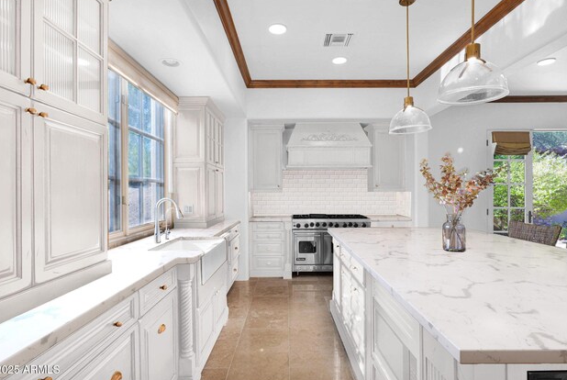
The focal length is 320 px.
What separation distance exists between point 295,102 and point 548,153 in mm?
5256

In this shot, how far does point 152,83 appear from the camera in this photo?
10.2 ft

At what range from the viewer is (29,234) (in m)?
1.12

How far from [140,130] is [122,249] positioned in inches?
49.0

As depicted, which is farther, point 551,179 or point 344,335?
point 551,179

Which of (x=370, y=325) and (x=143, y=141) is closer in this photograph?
(x=370, y=325)

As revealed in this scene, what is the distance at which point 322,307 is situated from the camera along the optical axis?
143 inches

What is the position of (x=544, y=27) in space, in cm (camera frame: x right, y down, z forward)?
(198, -123, 237)

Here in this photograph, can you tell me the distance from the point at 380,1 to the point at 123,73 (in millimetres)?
2211

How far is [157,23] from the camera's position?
2.13 metres

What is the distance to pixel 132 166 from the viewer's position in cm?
294

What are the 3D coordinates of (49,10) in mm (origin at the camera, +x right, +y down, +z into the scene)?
(-911, -698, 1242)

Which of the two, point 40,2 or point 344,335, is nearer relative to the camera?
point 40,2

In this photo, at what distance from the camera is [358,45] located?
346cm

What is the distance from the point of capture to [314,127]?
5047mm

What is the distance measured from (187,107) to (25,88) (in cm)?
277

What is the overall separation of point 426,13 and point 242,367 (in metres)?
3.36

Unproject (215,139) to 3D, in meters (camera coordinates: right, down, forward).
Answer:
(-0.92, -0.69, 4.27)

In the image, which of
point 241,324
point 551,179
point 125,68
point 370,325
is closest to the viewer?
point 370,325

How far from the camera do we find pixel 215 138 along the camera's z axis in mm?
4274

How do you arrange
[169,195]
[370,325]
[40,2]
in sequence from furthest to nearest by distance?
[169,195], [370,325], [40,2]

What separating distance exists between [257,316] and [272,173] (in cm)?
237

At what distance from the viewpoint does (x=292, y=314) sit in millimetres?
3427
